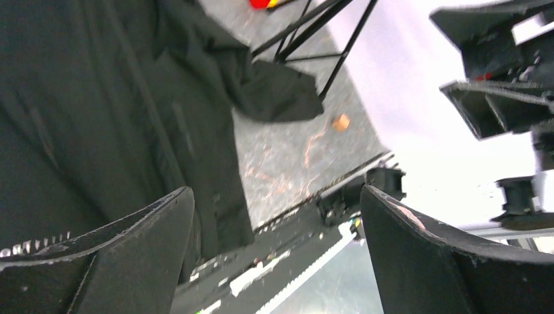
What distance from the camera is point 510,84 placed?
0.795ft

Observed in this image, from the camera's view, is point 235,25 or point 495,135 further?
point 235,25

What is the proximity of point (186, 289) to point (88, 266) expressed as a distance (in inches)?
15.86

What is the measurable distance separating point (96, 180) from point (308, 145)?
1.442ft

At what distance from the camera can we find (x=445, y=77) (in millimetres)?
741

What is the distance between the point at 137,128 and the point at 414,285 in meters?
0.40

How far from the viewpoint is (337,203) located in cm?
65.1

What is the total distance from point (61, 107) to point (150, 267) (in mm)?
354

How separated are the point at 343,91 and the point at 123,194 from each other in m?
0.65

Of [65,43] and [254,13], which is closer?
[65,43]

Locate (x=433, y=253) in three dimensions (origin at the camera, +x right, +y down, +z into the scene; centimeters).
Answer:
(4.3, 2.7, 7.8)

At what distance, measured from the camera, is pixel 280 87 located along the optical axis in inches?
25.44

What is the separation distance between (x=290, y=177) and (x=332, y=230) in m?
0.15

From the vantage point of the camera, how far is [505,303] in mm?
55

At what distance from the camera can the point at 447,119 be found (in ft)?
2.53

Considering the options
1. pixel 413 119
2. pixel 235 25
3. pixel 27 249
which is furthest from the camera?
pixel 413 119

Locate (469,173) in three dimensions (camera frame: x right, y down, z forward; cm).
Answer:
(53.1, 4.4, 77.8)

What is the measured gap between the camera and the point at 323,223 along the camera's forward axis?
62.6 cm

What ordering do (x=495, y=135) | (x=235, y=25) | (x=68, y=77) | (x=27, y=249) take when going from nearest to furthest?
(x=495, y=135) < (x=27, y=249) < (x=68, y=77) < (x=235, y=25)

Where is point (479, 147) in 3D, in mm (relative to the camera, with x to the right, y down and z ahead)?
(531, -26, 741)

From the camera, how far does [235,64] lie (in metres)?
0.52

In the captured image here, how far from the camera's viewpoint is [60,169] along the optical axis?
1.171ft
